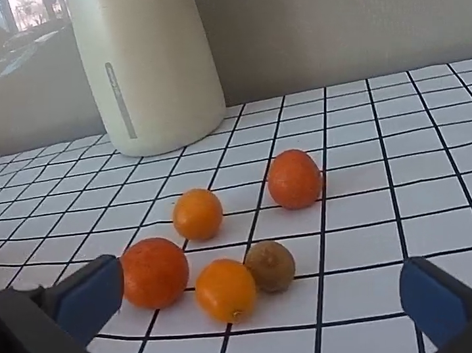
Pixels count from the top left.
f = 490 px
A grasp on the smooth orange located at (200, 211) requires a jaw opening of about 32 millimetres.
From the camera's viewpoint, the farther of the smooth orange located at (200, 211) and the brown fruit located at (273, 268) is the smooth orange.
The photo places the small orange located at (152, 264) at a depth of 253 millimetres.
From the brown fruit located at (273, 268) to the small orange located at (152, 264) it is 65 millimetres.
